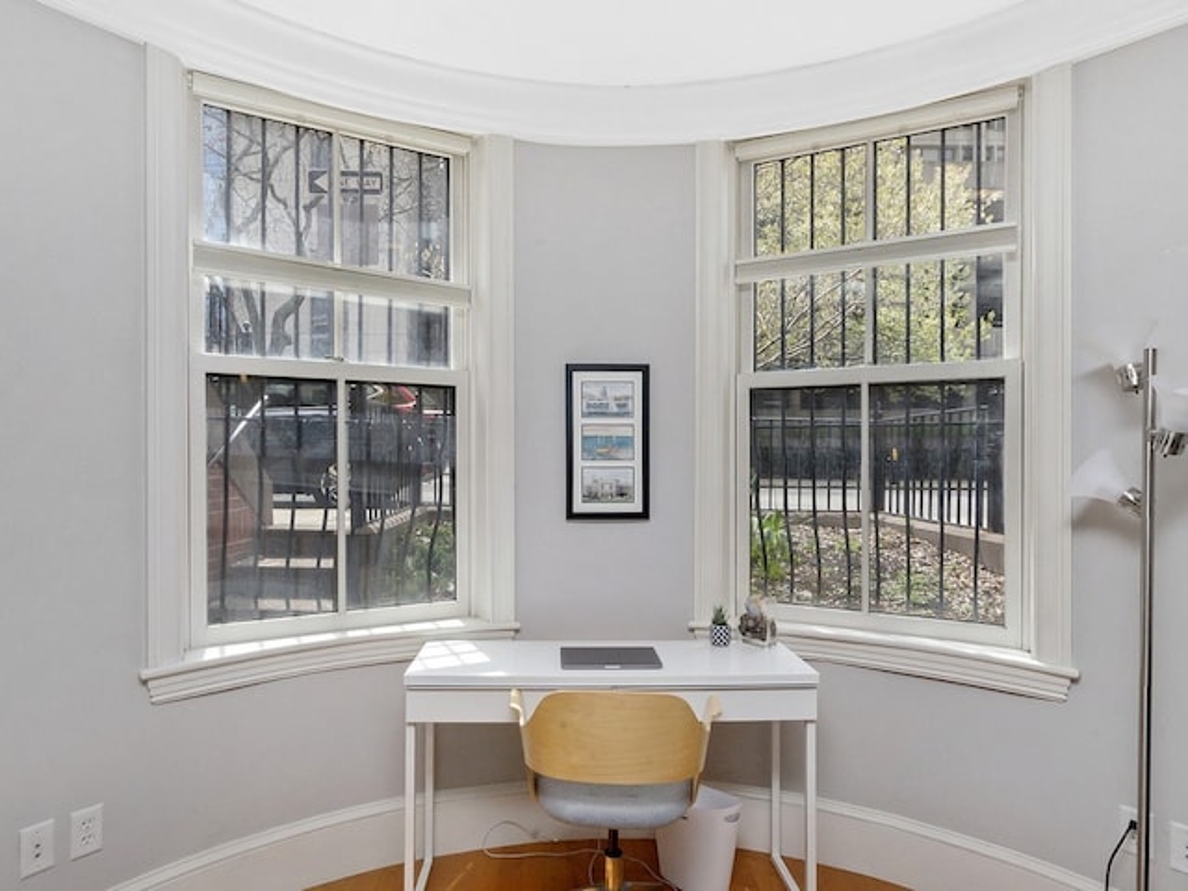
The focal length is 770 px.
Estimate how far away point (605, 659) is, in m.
2.42
